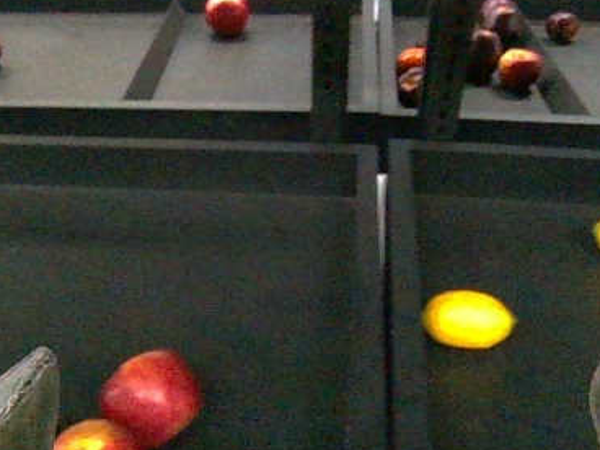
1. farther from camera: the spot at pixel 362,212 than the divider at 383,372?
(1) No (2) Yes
(2)
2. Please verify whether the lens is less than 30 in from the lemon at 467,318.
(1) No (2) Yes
(2)
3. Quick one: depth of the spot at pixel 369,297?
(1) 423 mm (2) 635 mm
(2)
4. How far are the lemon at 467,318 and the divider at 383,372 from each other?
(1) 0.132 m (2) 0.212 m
(1)
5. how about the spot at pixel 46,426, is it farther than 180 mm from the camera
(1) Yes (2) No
(2)
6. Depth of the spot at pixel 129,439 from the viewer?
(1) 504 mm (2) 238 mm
(1)
